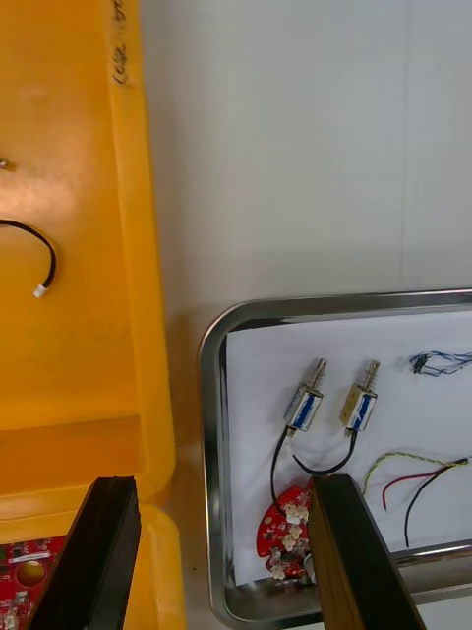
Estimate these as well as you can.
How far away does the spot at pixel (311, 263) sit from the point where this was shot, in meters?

0.274 m, roughly.

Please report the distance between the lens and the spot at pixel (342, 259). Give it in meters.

About 0.277 m from the camera.

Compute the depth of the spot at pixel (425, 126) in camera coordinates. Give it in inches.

About 10.6 in.

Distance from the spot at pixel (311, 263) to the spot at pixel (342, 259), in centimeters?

It comes to 2.4 cm.

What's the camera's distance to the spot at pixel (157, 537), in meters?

Somewhere near 0.221 m.

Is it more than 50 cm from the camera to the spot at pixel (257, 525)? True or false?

False.

